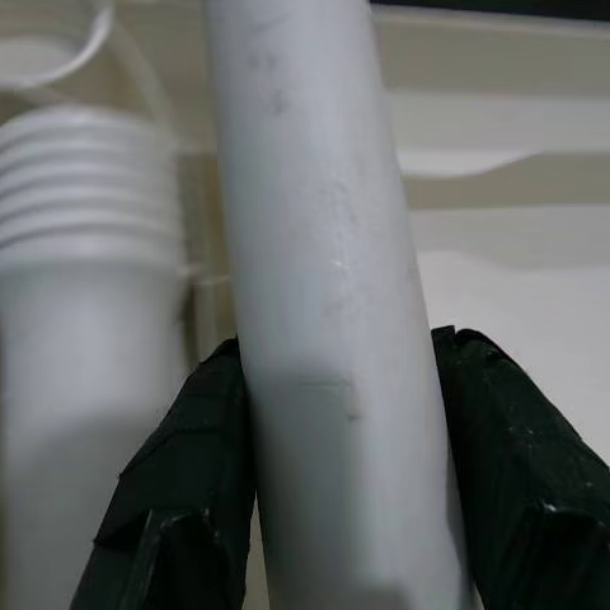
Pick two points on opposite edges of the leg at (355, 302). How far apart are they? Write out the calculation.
True size ≈ 2.9 cm
Endpoints: (237, 317), (422, 294)
Size in pixels = √((422 - 237)² + (317 - 294)²) = 186 px
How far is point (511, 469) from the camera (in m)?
0.064
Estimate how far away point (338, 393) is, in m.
0.070
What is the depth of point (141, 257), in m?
0.101
